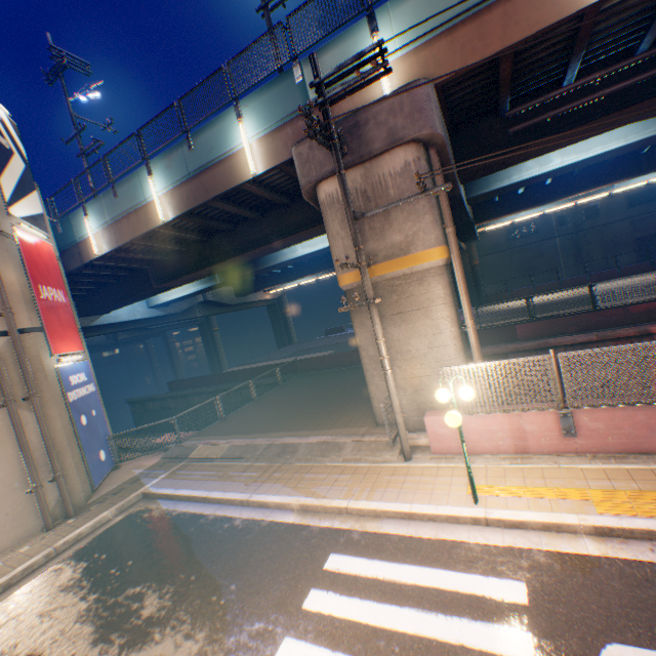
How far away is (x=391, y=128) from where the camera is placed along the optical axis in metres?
8.66

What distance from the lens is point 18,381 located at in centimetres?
957

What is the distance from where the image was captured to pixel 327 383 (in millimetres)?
17750

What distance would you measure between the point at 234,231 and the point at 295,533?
14.0 m

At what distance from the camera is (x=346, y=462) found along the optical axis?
898 cm

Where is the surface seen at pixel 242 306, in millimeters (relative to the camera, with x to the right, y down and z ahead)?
(-10813, -2655, 41438)

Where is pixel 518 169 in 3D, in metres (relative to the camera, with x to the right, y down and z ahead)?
(9.03, -7.53, 15.59)

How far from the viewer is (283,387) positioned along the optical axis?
63.8 feet

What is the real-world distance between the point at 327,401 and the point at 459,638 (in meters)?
10.5

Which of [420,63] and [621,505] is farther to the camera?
[420,63]

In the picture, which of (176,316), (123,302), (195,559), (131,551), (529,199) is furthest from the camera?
(176,316)

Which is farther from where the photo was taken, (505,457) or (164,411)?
(164,411)

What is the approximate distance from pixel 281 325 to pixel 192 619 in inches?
1711

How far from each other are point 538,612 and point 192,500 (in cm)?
844

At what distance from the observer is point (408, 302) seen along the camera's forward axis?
9.37m

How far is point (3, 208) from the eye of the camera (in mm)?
10234

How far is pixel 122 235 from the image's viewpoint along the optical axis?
50.0 ft

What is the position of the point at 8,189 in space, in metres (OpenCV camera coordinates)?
(-10.43, -4.54, 10.71)

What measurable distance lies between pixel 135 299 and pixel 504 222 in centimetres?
3218

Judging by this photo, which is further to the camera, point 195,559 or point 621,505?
point 195,559

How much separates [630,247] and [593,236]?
13.0 ft

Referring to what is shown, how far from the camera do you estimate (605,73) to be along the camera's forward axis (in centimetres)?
955

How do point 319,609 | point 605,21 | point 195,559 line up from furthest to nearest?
point 605,21
point 195,559
point 319,609
